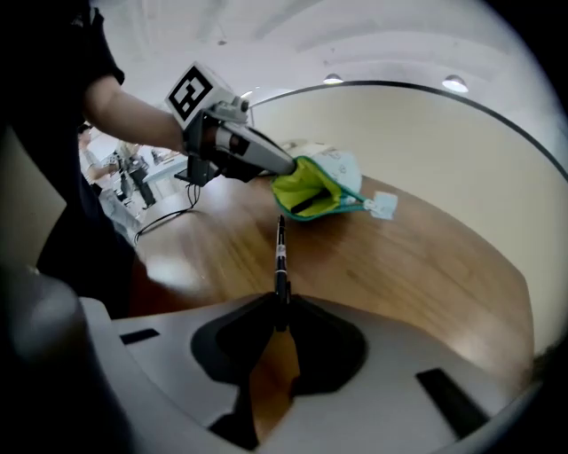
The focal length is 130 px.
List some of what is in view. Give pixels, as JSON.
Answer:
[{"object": "slim black pen", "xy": [280, 252]}, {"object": "black cable", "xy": [178, 213]}]

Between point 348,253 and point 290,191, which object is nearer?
point 348,253

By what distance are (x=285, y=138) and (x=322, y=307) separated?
2.083ft

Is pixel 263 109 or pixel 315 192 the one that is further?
pixel 263 109

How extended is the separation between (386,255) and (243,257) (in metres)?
0.194

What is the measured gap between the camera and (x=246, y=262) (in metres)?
0.167

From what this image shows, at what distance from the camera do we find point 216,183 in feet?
1.274

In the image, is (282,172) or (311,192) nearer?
(282,172)

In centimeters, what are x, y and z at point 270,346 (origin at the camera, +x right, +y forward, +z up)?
(-1.4, 9.5, -10.6)

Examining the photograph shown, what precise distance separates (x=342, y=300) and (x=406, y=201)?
0.284 metres

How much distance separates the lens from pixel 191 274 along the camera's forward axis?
0.508ft

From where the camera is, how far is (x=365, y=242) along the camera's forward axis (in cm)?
17.5

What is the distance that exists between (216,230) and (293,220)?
5.32 inches

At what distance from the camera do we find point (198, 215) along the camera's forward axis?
0.855ft

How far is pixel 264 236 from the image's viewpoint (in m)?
0.200

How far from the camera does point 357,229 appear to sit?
0.645ft

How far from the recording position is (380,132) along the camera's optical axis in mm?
259

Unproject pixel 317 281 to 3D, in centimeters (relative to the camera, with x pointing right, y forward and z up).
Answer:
(3.5, 14.1, -6.1)
